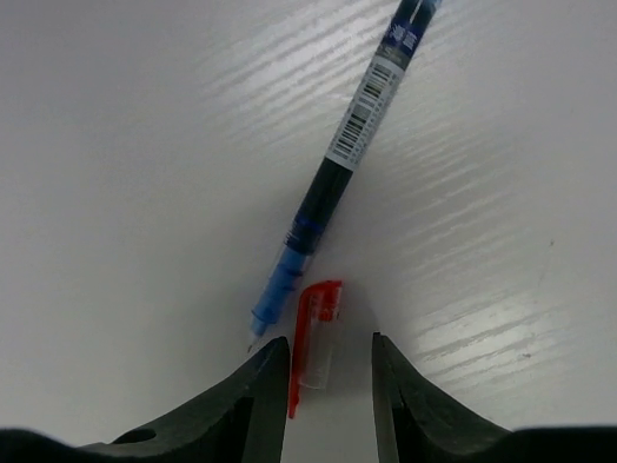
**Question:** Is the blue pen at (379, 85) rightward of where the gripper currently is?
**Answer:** yes

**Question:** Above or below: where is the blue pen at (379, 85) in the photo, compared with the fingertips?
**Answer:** above

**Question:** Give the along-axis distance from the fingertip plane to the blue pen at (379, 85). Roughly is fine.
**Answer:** roughly 0.04 meters

